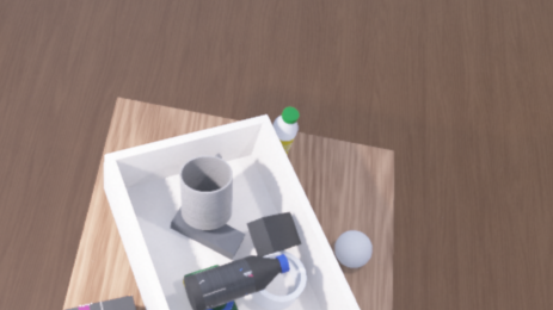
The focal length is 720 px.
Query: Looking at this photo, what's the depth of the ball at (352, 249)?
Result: 1.27 m
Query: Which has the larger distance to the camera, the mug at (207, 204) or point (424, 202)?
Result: point (424, 202)
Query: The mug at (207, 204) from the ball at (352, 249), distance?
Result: 0.27 m
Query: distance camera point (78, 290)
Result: 1.19 m
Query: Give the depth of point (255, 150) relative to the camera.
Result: 1.37 m
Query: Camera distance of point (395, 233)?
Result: 2.37 m
